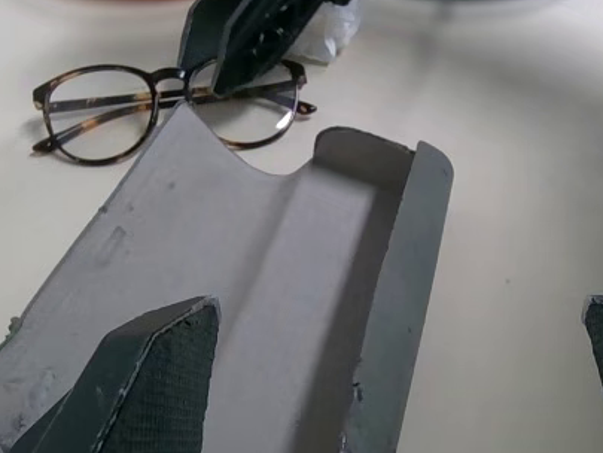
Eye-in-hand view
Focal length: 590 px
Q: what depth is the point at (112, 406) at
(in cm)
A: About 6.5 cm
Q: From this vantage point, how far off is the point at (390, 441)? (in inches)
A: About 6.4 in
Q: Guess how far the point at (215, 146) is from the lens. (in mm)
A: About 264 mm
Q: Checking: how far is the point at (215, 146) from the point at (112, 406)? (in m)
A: About 0.207 m
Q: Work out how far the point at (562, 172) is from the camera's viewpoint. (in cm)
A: About 25.9 cm
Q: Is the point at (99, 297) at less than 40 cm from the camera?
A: Yes
